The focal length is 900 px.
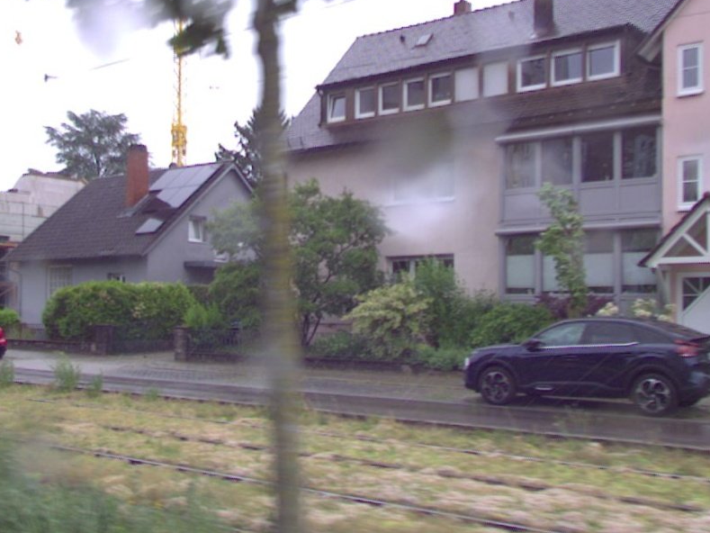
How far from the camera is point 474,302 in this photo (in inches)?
1050

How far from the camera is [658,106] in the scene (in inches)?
942

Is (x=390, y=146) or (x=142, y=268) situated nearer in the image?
(x=390, y=146)

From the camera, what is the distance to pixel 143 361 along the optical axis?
2841 centimetres

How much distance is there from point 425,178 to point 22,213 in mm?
32694

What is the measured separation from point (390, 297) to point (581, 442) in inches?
532

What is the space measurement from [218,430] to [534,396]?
649 cm

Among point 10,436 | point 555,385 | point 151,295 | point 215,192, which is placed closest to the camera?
point 10,436

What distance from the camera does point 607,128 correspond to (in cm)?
2385

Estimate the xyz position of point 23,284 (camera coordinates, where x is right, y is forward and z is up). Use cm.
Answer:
(-1523, 3995, -80)

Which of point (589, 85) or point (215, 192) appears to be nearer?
point (589, 85)

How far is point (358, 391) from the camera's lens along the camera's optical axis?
1908 cm

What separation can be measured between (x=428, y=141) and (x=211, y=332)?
8.75 metres

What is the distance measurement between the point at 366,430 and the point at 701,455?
13.0 ft

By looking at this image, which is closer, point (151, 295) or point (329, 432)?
point (329, 432)

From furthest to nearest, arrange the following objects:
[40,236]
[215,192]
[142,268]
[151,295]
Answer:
[40,236] → [215,192] → [142,268] → [151,295]

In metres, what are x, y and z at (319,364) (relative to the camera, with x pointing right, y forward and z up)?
(-0.98, 23.81, -2.51)

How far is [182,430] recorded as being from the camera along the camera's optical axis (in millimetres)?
11635

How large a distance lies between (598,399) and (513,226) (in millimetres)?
10631

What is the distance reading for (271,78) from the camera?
2700mm

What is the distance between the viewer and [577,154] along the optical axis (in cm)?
2452

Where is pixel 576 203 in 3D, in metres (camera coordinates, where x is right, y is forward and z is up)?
(5.07, 21.50, 1.43)

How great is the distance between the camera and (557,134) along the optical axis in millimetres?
24601
